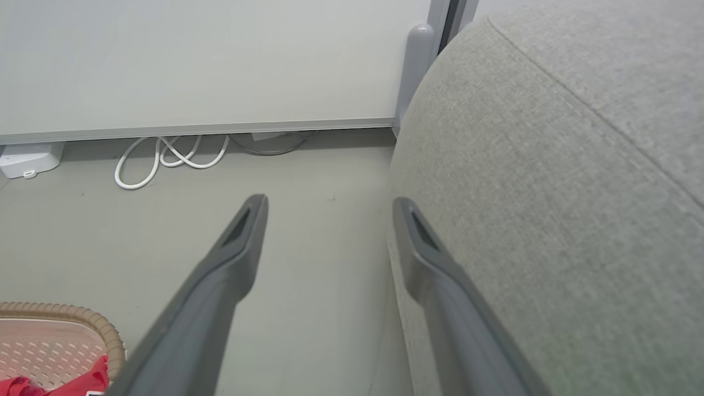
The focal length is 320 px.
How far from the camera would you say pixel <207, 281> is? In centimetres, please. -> The camera is 7.0 centimetres from pixel <207, 281>.
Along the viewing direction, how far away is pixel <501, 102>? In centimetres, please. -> 16.5 centimetres.
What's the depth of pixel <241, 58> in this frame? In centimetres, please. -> Depth: 46.4 centimetres.
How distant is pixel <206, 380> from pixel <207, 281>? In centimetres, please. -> About 2.0 centimetres.
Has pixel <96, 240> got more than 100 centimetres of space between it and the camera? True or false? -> False
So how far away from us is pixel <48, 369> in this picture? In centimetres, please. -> 27.6 centimetres, roughly.
